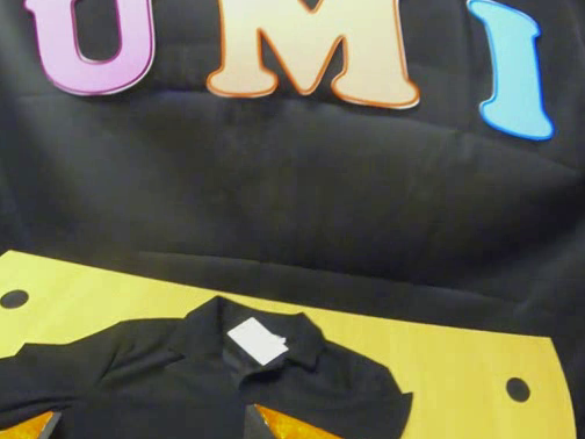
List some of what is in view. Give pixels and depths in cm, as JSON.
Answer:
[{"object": "white tag", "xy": [257, 340], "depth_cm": 49.6}, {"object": "yellow wooden desk", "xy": [450, 344], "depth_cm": 56.6}, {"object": "black garment", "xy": [207, 414], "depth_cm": 35.3}]

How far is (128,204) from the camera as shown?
751 millimetres

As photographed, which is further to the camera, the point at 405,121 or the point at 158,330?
the point at 405,121

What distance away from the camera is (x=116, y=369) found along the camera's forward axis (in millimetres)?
390

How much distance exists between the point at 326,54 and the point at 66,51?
0.487 meters

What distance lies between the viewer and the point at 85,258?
0.811m

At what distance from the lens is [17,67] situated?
614 mm

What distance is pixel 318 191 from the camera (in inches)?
28.23

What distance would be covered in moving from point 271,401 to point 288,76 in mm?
563

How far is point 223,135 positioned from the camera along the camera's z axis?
68.5cm

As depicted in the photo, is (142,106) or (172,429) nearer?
(172,429)

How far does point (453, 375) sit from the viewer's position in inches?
19.56

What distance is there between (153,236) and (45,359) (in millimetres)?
431

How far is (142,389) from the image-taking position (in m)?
0.370

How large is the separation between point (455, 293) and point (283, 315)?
1.438ft

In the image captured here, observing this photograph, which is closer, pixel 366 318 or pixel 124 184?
pixel 366 318

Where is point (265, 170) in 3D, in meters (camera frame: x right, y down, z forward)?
(-0.046, -0.103, 0.708)

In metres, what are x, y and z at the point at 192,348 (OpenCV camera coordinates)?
(-0.121, 0.185, 0.448)
